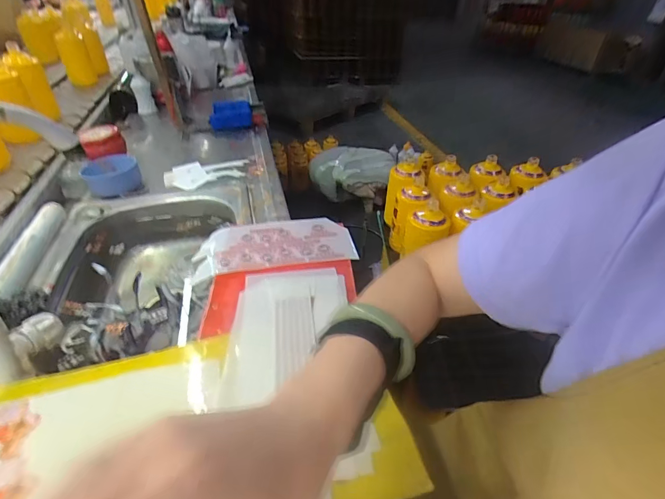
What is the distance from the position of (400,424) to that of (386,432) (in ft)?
0.058

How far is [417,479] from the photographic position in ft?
1.092

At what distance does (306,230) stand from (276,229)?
0.181 ft

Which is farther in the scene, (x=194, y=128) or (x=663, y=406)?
(x=194, y=128)

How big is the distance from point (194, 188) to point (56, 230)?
269 millimetres

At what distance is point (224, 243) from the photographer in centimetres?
65.8

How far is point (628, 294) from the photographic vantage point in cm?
19.3

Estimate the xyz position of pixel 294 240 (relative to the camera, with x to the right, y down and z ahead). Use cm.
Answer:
(-6.6, -1.5, 64.9)

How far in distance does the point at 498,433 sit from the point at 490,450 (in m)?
0.047

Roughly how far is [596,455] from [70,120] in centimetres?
136.4

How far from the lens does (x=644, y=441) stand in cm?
16.9

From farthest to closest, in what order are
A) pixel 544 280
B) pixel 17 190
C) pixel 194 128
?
pixel 194 128, pixel 17 190, pixel 544 280

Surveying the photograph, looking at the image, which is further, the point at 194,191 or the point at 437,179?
the point at 437,179

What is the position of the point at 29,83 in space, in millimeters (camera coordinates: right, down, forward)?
(-767, -419, 962)

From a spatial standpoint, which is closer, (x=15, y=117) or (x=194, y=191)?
(x=15, y=117)

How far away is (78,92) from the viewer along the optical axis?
1487 mm

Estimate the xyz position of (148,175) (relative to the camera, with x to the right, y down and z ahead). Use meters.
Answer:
(-0.591, -0.235, 1.199)

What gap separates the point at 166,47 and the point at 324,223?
1.188 m

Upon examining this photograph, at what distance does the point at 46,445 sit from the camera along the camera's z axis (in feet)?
1.227

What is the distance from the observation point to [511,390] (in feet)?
1.919

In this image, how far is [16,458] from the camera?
0.367 m

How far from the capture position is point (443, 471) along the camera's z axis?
43.2cm

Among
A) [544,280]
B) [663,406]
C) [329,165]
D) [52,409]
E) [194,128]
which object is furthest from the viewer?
[329,165]
